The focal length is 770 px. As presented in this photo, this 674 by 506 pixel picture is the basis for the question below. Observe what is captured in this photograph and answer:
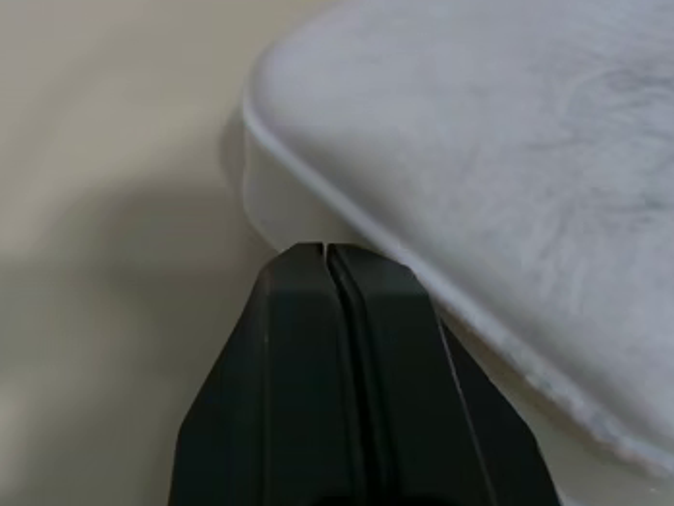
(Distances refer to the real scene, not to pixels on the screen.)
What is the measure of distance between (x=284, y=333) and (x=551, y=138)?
4.9cm

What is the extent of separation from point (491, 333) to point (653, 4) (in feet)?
0.213

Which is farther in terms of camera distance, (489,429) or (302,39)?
(302,39)

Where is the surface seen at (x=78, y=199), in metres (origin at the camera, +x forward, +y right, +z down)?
(0.133, -0.046, -0.010)

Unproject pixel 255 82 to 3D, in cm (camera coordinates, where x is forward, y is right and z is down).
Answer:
(10.8, -1.2, -2.5)

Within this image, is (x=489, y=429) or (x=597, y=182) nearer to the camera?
(x=489, y=429)

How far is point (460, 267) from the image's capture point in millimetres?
89

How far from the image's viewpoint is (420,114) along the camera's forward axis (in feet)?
0.331

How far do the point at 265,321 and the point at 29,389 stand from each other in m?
0.063

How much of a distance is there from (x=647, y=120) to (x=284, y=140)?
4.8 cm

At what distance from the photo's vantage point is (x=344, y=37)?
0.110 metres

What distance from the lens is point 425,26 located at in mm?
112

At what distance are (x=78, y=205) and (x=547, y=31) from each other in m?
0.083

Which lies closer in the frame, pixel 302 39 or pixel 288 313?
pixel 288 313

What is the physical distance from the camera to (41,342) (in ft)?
0.397

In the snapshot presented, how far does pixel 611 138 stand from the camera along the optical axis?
0.331ft

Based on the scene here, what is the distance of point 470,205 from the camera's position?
92 mm

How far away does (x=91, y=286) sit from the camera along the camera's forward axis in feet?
0.413

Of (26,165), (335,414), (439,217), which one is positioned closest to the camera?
(335,414)

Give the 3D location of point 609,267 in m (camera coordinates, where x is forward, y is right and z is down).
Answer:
(0.089, 0.031, 0.002)

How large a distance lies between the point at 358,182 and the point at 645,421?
0.136 feet

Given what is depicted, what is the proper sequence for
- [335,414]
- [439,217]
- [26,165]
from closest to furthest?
[335,414]
[439,217]
[26,165]

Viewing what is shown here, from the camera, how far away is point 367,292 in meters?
0.075
